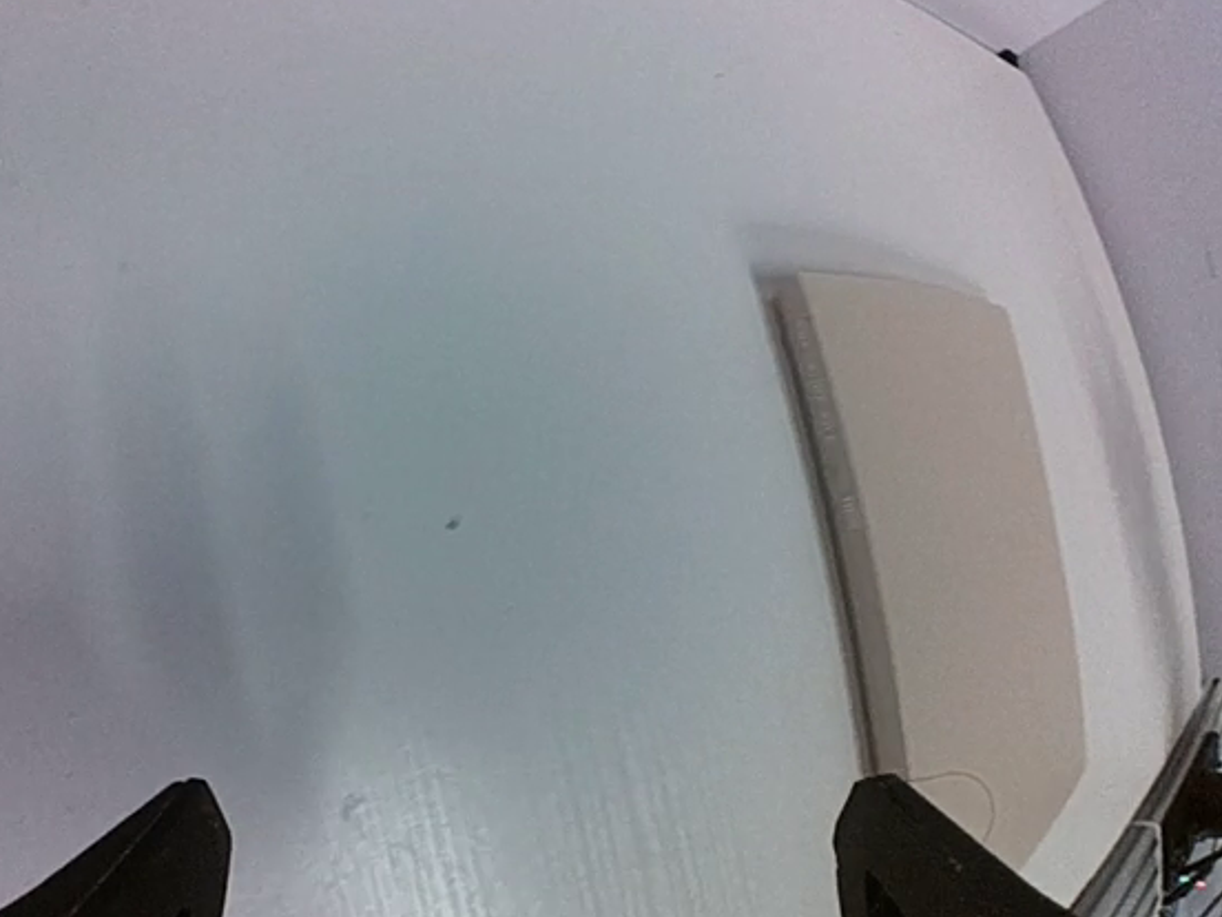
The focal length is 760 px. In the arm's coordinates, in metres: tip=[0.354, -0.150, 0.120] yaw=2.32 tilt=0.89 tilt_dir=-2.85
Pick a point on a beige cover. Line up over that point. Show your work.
Beige cover: at (908, 373)
Spot straight below the gripper: (327, 759)
Gap right in the picture ≈ 0.273 m
Gap up in the picture ≈ 0.168 m
Picture right, in the arm's axes = (cos(yaw), sin(yaw)) = (cos(2.32), sin(2.32)) = (-0.681, 0.732)
Picture up, in the arm's axes = (-sin(yaw), cos(yaw)) = (-0.732, -0.681)
Move = gap right × picture right + gap up × picture up = 0.273 × (-0.681, 0.732) + 0.168 × (-0.732, -0.681) = (-0.309, 0.085) m
New position = tip + move = (0.354, -0.150) + (-0.309, 0.085) = (0.045, -0.065) m
Distance to move = √((-0.309)² + 0.085²) = 0.320 m
Lined up already (within 0.02 m)? 0.320 ≥ 0.02, so no
